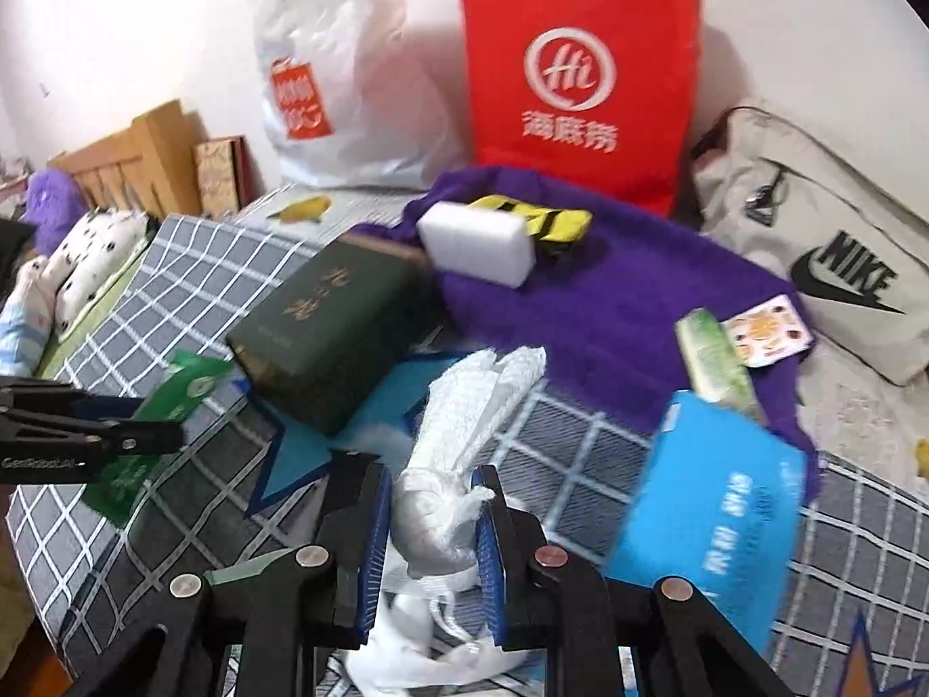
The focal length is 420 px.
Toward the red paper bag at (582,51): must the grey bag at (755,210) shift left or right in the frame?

Left.

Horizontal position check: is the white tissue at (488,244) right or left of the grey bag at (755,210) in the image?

Left.

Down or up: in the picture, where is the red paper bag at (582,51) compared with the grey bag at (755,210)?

Up.

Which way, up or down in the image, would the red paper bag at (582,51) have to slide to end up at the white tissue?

Down.

